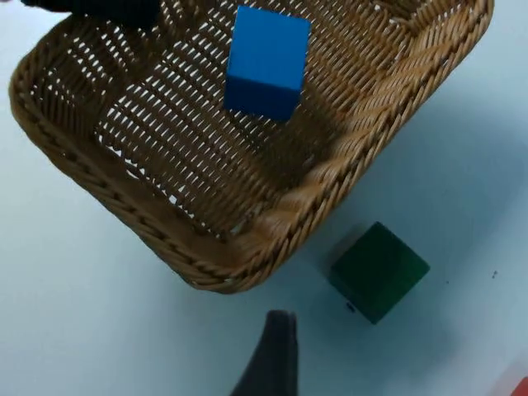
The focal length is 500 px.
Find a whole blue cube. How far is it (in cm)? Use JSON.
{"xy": [266, 62], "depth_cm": 26.9}
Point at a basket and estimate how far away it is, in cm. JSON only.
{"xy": [223, 190], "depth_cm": 37.1}
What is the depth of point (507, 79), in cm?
44.5
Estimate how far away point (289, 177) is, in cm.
38.0
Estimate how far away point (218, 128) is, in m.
0.377
